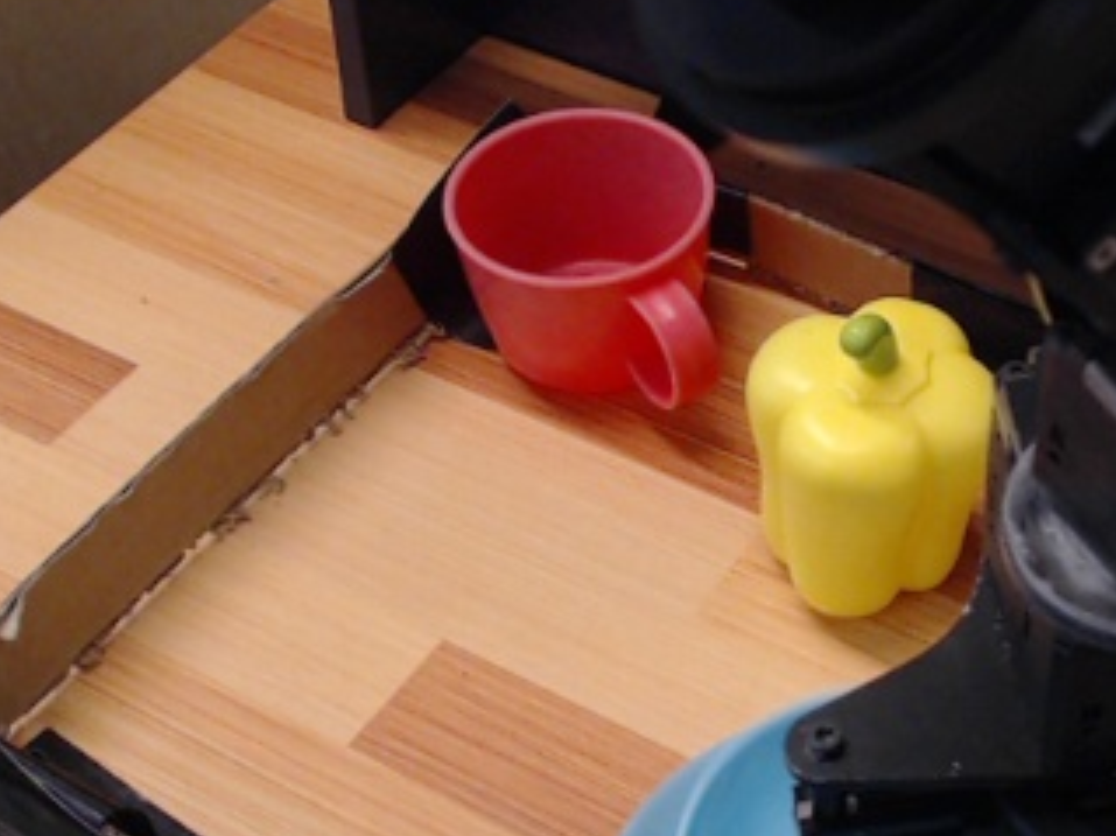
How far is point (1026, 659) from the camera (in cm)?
31.7
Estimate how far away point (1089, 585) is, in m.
0.283
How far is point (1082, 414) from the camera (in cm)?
27.0
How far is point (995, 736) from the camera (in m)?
0.321
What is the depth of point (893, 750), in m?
0.319
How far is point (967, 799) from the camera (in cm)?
33.5
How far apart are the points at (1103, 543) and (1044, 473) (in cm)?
1.3
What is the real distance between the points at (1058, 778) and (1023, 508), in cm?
4.9
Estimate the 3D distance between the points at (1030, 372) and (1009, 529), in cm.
3.4
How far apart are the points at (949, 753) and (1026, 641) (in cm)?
2.1
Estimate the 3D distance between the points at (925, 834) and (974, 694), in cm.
2.7
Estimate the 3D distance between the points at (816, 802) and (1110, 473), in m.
0.087
